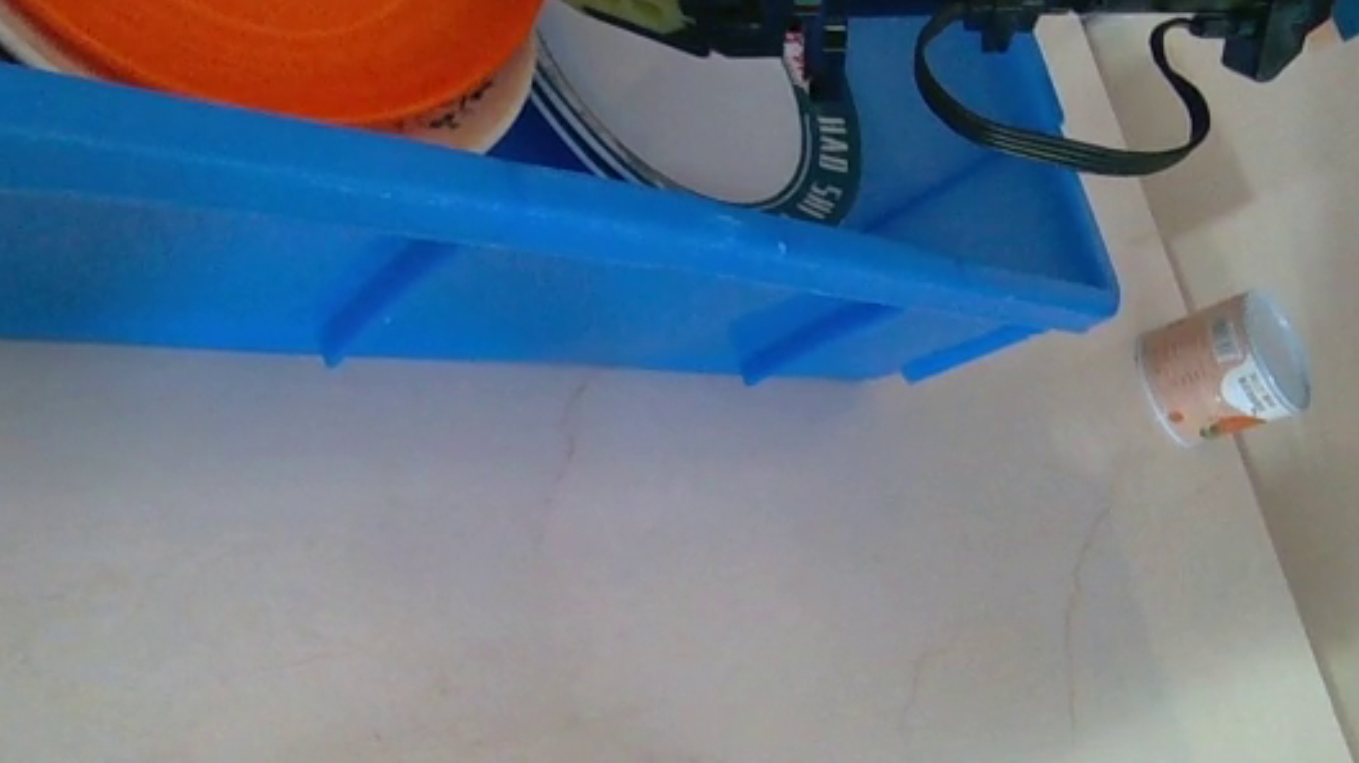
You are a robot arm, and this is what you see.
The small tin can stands 63 mm high.
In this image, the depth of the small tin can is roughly 551 mm.
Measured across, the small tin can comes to 97 mm.
